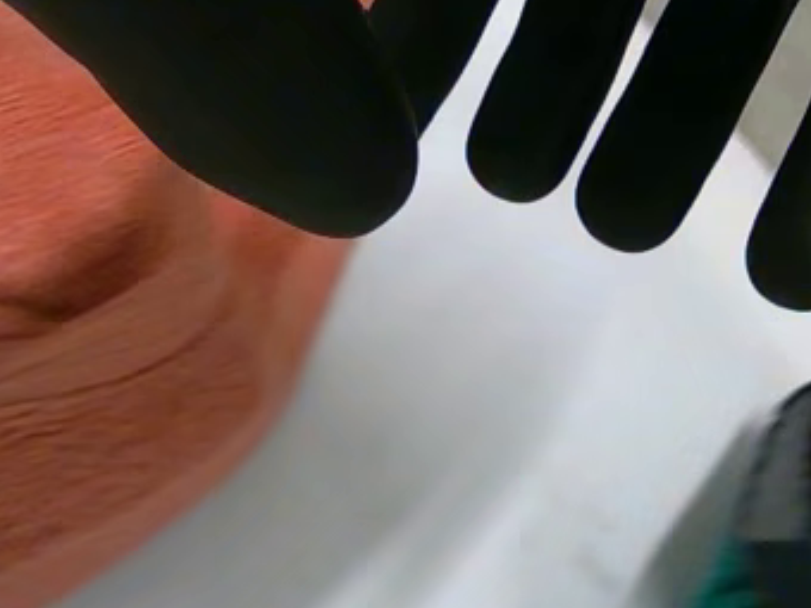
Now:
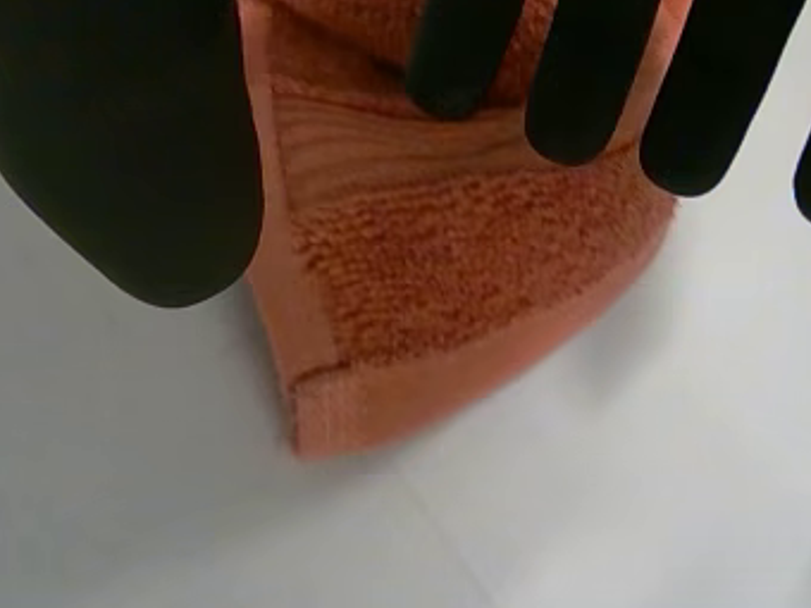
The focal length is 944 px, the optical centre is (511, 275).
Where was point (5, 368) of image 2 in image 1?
out of view
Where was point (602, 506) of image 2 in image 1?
out of view
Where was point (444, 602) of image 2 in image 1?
out of view
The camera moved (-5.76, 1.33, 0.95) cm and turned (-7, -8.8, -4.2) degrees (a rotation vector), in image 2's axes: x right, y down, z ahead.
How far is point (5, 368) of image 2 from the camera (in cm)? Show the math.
Same point in image 1: out of view, so can't triangulate
Depth by eye ~ 13.4 cm
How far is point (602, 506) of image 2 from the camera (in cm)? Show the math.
Same point in image 1: out of view, so can't triangulate
Depth by eye ~ 18.8 cm
